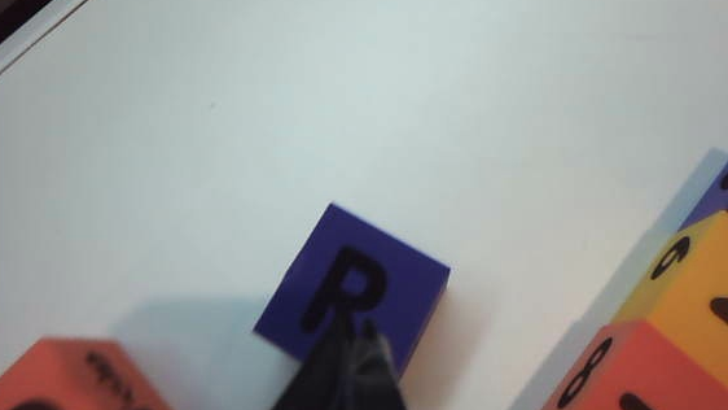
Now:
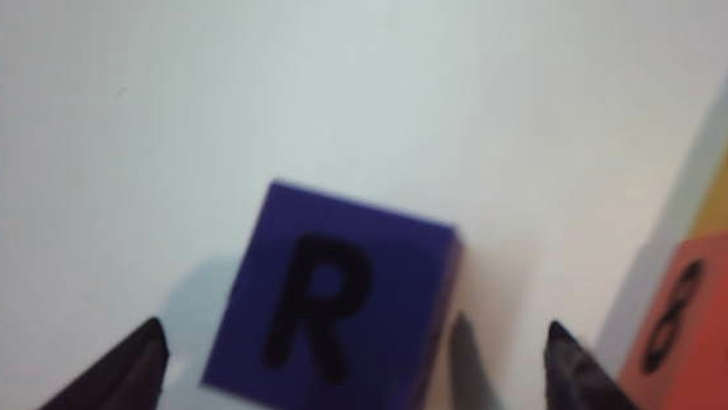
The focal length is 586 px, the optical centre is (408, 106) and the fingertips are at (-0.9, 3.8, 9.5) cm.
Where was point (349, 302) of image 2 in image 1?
[367, 302]
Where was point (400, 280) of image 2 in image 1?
[406, 295]
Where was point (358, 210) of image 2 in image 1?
[387, 240]
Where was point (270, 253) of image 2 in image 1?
[319, 253]
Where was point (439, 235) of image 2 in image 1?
[440, 270]
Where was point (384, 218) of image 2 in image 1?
[404, 250]
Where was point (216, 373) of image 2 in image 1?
[264, 327]
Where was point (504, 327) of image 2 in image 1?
[461, 356]
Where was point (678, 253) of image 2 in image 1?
[599, 332]
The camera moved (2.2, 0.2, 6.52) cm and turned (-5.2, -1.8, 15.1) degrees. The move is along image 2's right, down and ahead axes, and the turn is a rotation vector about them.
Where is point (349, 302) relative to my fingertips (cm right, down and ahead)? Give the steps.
In image 1: (367, 302)
Lens distortion: small
With the camera's turn undone = (367, 302) rotated by (5.2, 1.8, -15.1) degrees = (430, 246)
Disparity in x = 430 - 349 = 81 px
Pixels from centre = 430 - 408 = 22 px
Depth = (focal length * move right - pixels from centre * move ahead) / disparity = (586 * 2.2 - 22 * 6.52) / 81 = (1289.2 - 143.44) / 81 = 1145.76 / 81 = 14.1 cm
Right of the camera = (x - centre x) * depth / focal length = (349 - 408) * 14.1 / 586 = -1.4 cm
Down from the camera = (y - centre y) * depth / focal length = (302 - 106) * 14.1 / 586 = 4.7 cm
Offset = (right, down, depth) - fingertips = (-1.4, 4.7, 14.1) - (-0.9, 3.8, 9.5) = (-0.5, 0.9, 4.6) cm
Between the fingers? no
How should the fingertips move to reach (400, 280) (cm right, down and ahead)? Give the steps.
In image 1: (406, 295)
Lens distortion: small
With the camera's turn undone = (406, 295) rotated by (5.2, 1.8, -15.1) degrees = (465, 230)
Disparity in x = 465 - 400 = 65 px
Pixels from centre = 465 - 408 = 57 px
Depth = (focal length * move right - pixels from centre * move ahead) / disparity = (586 * 2.2 - 57 * 6.52) / 65 = (1289.2 - 371.64) / 65 = 917.56 / 65 = 14.1 cm
Right of the camera = (x - centre x) * depth / focal length = (400 - 408) * 14.1 / 586 = -0.2 cm
Down from the camera = (y - centre y) * depth / focal length = (280 - 106) * 14.1 / 586 = 4.2 cm
Offset = (right, down, depth) - fingertips = (-0.2, 4.2, 14.1) - (-0.9, 3.8, 9.5) = (0.7, 0.4, 4.6) cm
Between the fingers? no
